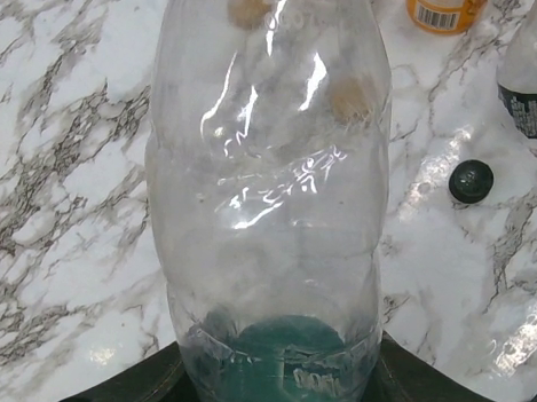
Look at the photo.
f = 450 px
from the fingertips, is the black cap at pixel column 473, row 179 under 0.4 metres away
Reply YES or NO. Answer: YES
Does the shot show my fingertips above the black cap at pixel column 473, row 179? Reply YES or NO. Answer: NO.
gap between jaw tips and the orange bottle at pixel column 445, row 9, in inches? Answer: About 11.5 inches.
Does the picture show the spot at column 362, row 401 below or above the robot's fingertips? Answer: Below.
